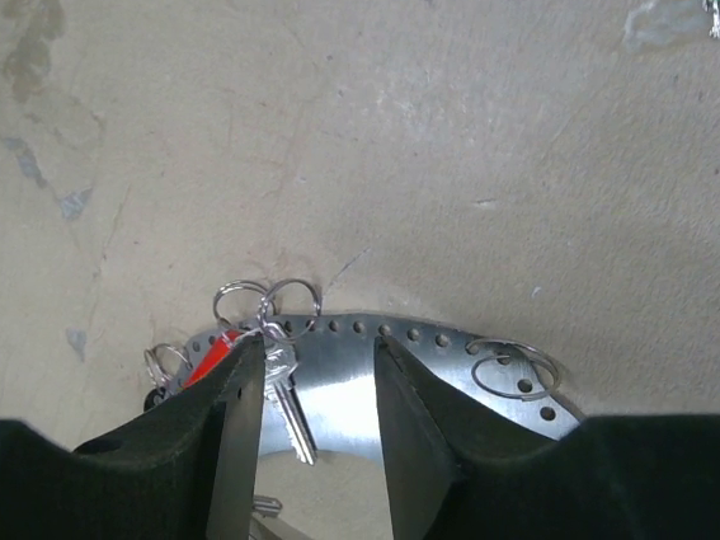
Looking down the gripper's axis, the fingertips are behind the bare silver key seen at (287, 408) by 1.5 centimeters.
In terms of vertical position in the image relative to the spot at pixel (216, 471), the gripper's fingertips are further up.
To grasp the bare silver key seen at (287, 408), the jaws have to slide left.
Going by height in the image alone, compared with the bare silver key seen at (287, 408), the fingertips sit higher.
